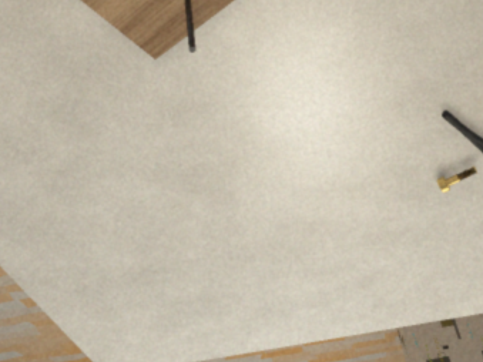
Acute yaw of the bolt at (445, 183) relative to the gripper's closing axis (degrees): 39°
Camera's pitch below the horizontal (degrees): 38°
